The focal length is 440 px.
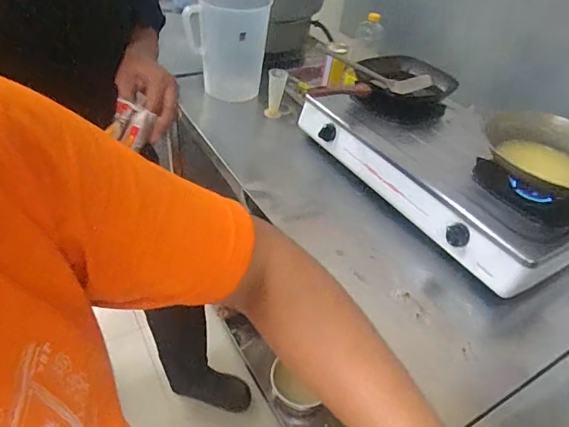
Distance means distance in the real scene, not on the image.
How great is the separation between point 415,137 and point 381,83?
0.604ft

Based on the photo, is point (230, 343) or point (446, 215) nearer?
point (446, 215)

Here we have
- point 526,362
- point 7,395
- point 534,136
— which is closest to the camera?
point 7,395

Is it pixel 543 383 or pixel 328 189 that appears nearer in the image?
pixel 328 189

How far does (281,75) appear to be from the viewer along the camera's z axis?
1.190 meters

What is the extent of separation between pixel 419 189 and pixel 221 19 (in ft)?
2.244

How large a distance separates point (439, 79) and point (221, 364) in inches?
43.07

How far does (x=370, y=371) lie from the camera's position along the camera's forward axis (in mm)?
326

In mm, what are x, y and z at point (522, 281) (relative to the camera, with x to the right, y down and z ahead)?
(410, 118, 751)

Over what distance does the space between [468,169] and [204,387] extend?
105.7 cm

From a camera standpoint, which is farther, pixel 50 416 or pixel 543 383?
pixel 543 383

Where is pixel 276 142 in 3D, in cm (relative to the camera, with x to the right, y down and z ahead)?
(-2.2, -19.5, 120.2)

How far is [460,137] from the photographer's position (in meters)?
0.986

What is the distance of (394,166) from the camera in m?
0.935

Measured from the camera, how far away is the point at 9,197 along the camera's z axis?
214 millimetres

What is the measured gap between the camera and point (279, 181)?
3.769 feet

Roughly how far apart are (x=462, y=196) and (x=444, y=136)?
0.180 m

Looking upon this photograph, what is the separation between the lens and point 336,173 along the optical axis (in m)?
1.077

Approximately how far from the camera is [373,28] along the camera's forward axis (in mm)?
1299

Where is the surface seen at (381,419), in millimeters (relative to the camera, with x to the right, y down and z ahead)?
(70, 149, 316)

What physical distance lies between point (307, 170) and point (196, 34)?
49.9cm

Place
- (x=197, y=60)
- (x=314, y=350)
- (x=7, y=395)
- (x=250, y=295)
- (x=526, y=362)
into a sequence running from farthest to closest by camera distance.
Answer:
(x=197, y=60) → (x=526, y=362) → (x=250, y=295) → (x=314, y=350) → (x=7, y=395)

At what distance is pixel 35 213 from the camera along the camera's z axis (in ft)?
0.729
